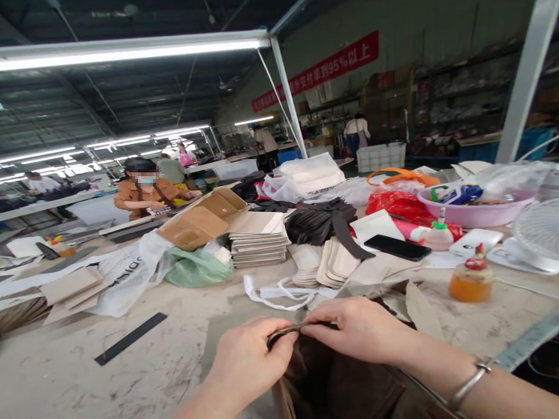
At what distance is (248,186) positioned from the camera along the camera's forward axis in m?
1.607

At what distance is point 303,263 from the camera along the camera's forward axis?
62.3 cm

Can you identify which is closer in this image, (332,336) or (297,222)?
(332,336)

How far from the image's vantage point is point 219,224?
694 millimetres

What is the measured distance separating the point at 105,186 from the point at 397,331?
5.179 meters

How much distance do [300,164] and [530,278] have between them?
1024 mm

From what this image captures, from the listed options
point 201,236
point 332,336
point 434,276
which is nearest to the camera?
point 332,336

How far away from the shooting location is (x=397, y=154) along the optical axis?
397.4 cm

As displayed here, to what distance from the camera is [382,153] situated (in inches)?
165.57

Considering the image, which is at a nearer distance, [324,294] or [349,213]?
[324,294]

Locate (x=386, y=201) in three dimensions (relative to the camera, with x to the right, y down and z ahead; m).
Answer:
(0.357, -0.028, 0.789)

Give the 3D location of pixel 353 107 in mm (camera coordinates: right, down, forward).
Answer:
(1750, -3145, 6065)

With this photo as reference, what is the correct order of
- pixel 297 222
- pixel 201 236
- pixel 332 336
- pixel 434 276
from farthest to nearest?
pixel 297 222
pixel 201 236
pixel 434 276
pixel 332 336

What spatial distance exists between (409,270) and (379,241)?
178mm

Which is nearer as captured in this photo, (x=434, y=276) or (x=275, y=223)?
(x=434, y=276)

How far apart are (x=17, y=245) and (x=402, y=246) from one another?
6.162 feet

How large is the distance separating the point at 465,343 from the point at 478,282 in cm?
14.0

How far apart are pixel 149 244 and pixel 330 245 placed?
547 mm

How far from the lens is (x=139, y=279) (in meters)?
0.673

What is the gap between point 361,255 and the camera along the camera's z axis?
0.638 meters

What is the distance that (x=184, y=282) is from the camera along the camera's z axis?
667 millimetres

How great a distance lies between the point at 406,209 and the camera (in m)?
0.781

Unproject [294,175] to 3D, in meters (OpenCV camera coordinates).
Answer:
(0.079, -0.217, 1.231)
